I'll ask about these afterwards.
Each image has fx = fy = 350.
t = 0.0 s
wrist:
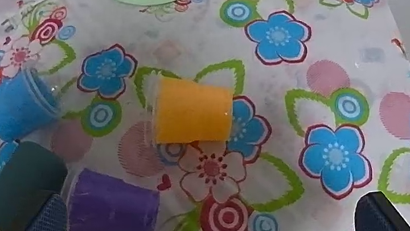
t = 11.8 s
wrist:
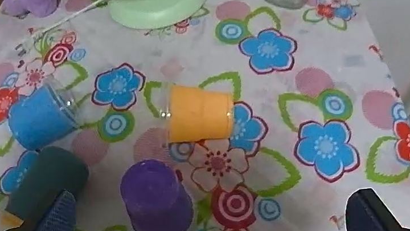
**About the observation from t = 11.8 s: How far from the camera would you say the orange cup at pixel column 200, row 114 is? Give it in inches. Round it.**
Maybe 15in.

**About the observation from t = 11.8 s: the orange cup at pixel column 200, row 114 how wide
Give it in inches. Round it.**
Around 3in, I'd say.

